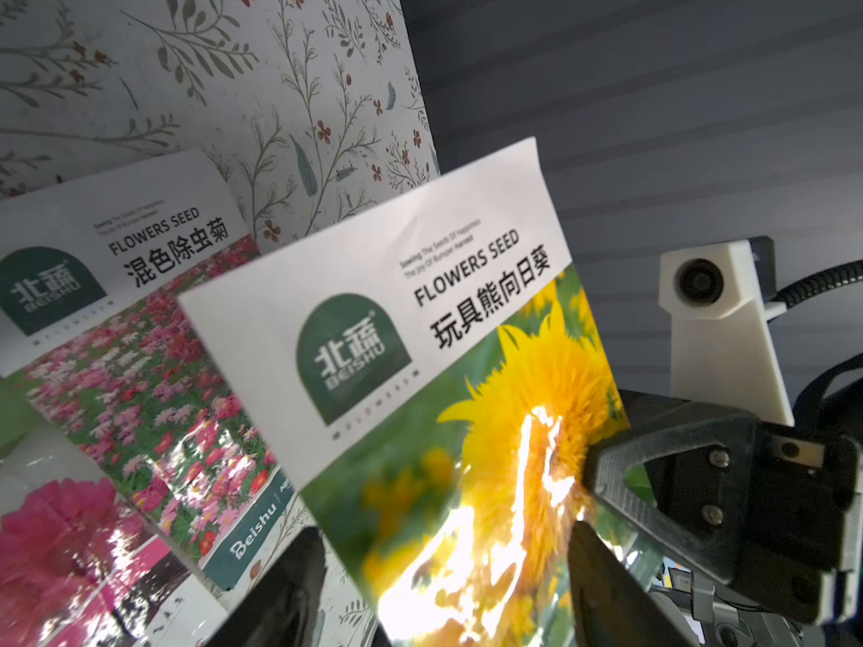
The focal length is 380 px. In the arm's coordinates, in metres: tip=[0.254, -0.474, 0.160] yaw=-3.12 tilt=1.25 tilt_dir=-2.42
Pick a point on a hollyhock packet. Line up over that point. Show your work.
Hollyhock packet: pixel (39, 574)
Where the gripper would land: (119, 494)
Offset right in the picture: about -0.020 m
Offset up in the picture: about -0.021 m
Picture right, in the arm's axes = (cos(yaw), sin(yaw)) = (cos(-3.12), sin(-3.12)) = (-1.000, -0.022)
Picture up, in the arm's axes = (-sin(yaw), cos(yaw)) = (0.022, -1.000)
Move = offset right * picture right + offset up * picture up = -0.020 * (-1.000, -0.022) + (-0.021) * (0.022, -1.000) = (0.020, 0.021) m
New position = tip + move = (0.254, -0.474) + (0.020, 0.021) = (0.274, -0.453) m
Distance to move = sqrt(0.020^2 + 0.021^2) = 0.029 m
Lined up already (within 0.02 m)? 0.029 >= 0.02, so no
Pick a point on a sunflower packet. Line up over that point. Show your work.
Sunflower packet: pixel (403, 344)
Where the gripper would land: (119, 494)
Offset right in the picture: about -0.012 m (measured in the arm's xy plane; from this camera angle, the point appears right of the landing spot)
Offset up in the picture: about 0.046 m
Picture right, in the arm's axes = (cos(yaw), sin(yaw)) = (cos(-3.12), sin(-3.12)) = (-1.000, -0.022)
Picture up, in the arm's axes = (-sin(yaw), cos(yaw)) = (0.022, -1.000)
Move = offset right * picture right + offset up * picture up = -0.012 * (-1.000, -0.022) + 0.046 * (0.022, -1.000) = (0.013, -0.046) m
New position = tip + move = (0.254, -0.474) + (0.013, -0.046) = (0.267, -0.520) m
Distance to move = sqrt(0.013^2 + (-0.046)^2) = 0.048 m
Lined up already (within 0.02 m)? 0.048 >= 0.02, so no
